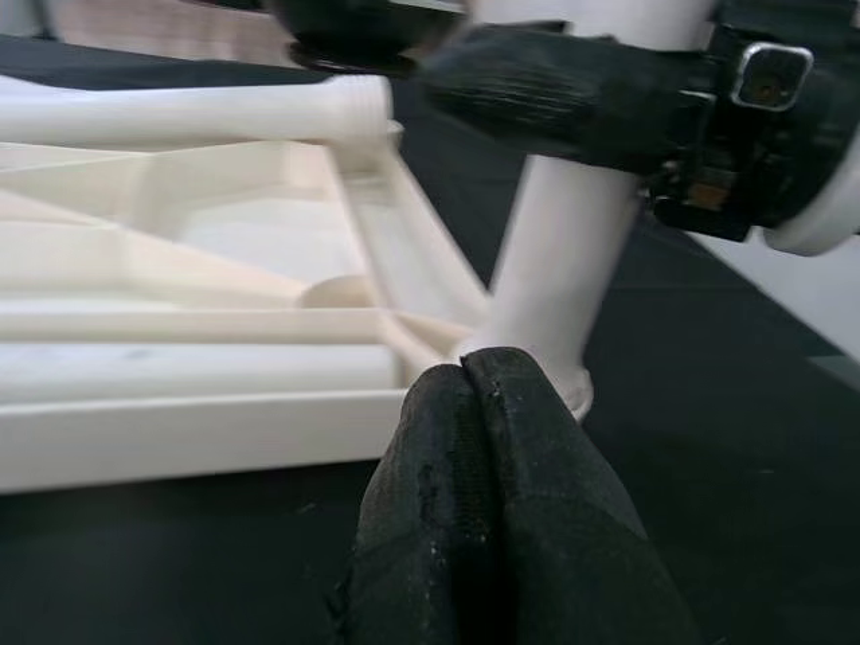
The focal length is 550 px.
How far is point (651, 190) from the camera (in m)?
0.145
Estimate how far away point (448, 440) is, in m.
0.069
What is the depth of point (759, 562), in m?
0.214
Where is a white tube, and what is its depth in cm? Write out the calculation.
Location: (347, 106)
Edge pixels: (194, 89), (196, 142)
Size in the image = sqrt((196 - 194)**2 + (142 - 89)**2) = 53 px
Physical size ~ 3.4 cm
Distance from the camera = focal length * physical size / size in the image = 550 * 3.4 / 53 = 35.3 cm
